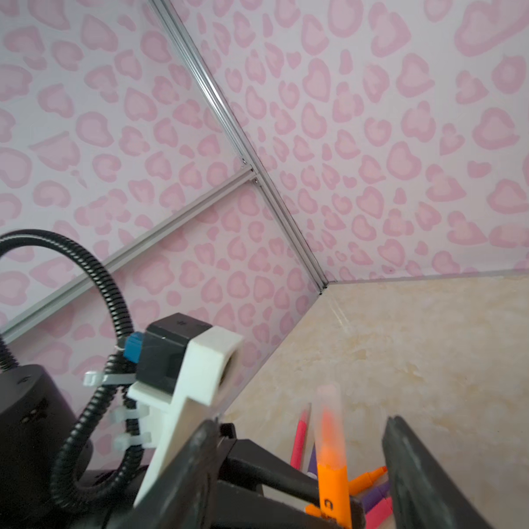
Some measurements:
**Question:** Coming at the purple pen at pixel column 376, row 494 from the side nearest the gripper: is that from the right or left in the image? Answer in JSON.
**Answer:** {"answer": "left"}

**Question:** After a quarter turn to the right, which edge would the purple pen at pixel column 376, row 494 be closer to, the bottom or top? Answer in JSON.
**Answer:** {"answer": "bottom"}

